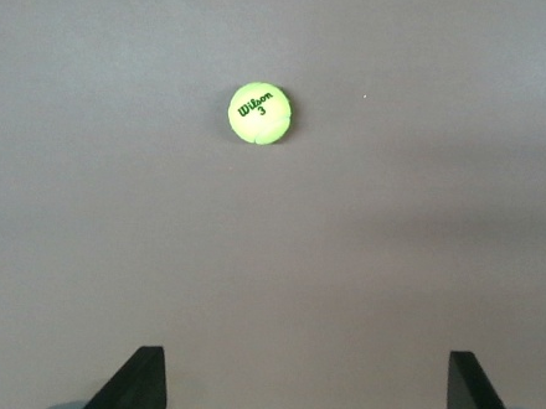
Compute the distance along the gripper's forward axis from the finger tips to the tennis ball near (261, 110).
364 millimetres
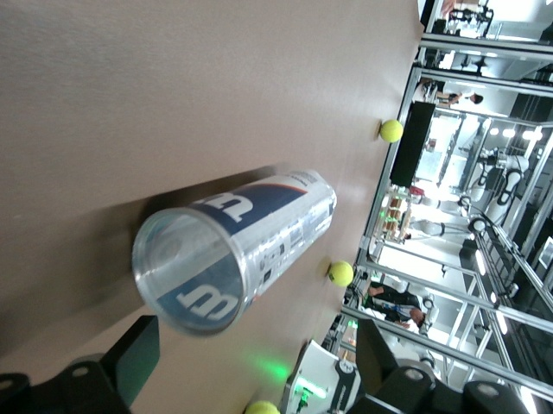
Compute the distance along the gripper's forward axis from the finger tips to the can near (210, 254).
55 millimetres
